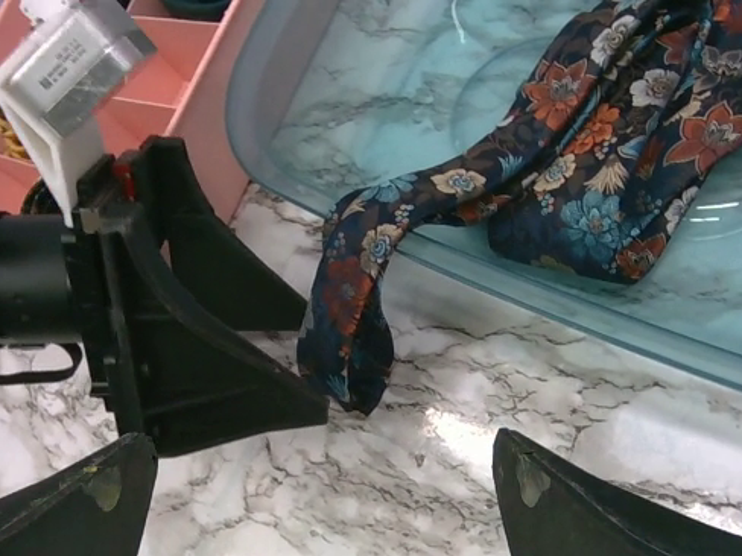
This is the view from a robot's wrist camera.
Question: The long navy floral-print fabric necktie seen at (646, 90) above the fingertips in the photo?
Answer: yes

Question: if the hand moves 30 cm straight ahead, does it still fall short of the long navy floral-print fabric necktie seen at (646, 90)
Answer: no

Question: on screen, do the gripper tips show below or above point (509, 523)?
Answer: above

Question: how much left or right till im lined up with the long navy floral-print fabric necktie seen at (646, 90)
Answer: right 14.8 cm

